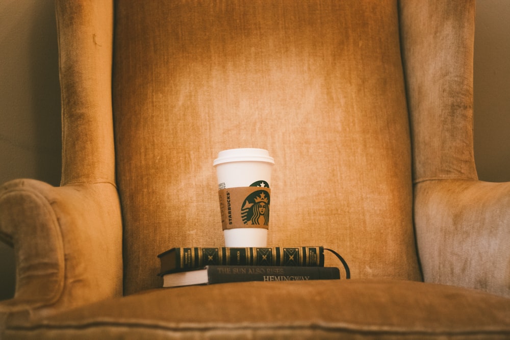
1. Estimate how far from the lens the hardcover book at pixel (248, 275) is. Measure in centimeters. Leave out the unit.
107.5
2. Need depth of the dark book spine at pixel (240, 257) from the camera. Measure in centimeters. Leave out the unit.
109.2
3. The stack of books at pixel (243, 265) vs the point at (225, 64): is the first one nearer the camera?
yes
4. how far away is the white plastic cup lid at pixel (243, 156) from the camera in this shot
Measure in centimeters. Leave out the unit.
118.6
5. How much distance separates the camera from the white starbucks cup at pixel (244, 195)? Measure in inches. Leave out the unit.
46.2
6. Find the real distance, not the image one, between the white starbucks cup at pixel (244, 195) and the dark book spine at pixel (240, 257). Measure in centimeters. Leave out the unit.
12.0
